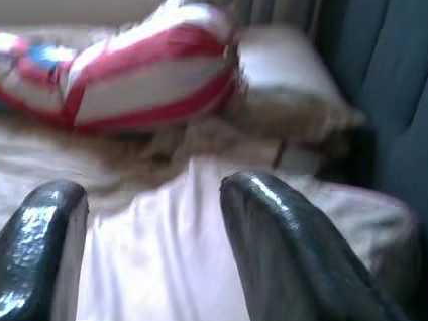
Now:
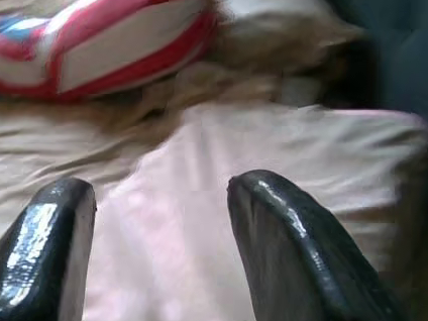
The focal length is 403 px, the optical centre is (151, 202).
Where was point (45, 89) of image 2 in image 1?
[63, 117]
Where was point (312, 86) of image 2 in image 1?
[313, 160]
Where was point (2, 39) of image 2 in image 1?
[30, 63]
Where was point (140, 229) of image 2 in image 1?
[122, 264]
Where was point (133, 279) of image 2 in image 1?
[105, 310]
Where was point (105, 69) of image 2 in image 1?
[121, 108]
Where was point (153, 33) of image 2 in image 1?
[172, 84]
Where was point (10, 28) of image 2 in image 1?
[39, 54]
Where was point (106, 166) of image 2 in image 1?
[103, 197]
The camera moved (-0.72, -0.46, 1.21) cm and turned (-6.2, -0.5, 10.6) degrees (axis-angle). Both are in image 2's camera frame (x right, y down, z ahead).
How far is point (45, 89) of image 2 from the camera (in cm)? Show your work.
In image 1: (63, 117)
Lens distortion: small
Without the rotation = (63, 117) rotated by (6.2, 0.5, -10.6) degrees = (46, 89)
Shift in x = 46 - 45 = 1 px, too small to triangulate
Estimated depth ≈ 85.8 cm
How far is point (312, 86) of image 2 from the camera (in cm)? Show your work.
In image 1: (313, 160)
Lens distortion: small
Without the rotation = (313, 160) rotated by (6.2, 0.5, -10.6) degrees = (306, 85)
Shift in x = 306 - 312 = -6 px, too small to triangulate
Estimated depth ≈ 71.9 cm
